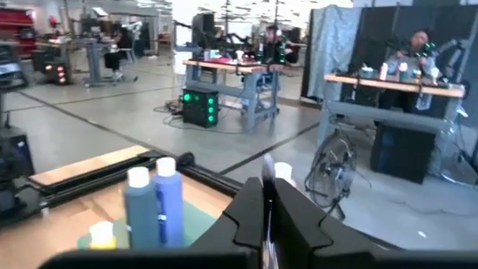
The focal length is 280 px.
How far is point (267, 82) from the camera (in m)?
3.83
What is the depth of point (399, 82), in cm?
264.0
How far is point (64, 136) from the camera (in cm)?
323.6
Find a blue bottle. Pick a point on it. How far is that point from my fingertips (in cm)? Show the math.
Where the fingertips would meet: pixel (269, 190), depth ~ 10.9 cm
Blue bottle: pixel (167, 179), depth ~ 45.2 cm
Ahead = object depth - fingertip depth = 45.2 - 10.9 = 34.3 cm
Right of the fingertips ~ -13.0 cm
Down from the fingertips ~ 4.1 cm
Total distance = sqrt(ahead**2 + right**2 + down**2) = sqrt(34.3**2 + (-13.0)**2 + 4.1**2) = 36.9 cm
